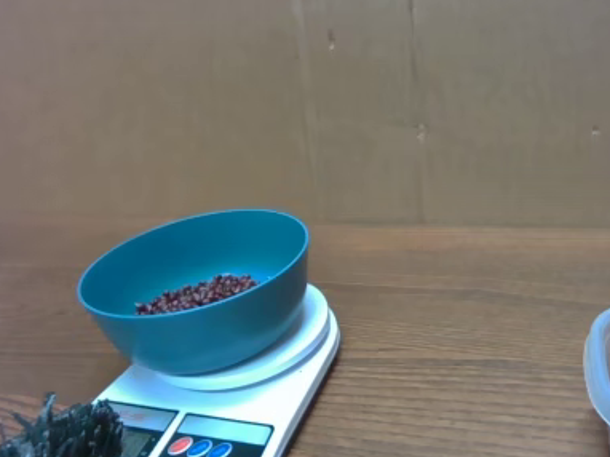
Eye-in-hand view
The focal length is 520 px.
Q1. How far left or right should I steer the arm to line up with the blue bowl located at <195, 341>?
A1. My estimate is 11.4cm left.

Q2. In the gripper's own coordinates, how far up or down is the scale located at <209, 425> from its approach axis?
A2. Shift 17.7cm down.

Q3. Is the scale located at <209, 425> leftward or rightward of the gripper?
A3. Left.

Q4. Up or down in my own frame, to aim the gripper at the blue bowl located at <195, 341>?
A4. Shift down.

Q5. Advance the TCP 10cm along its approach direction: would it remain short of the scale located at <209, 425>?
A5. yes

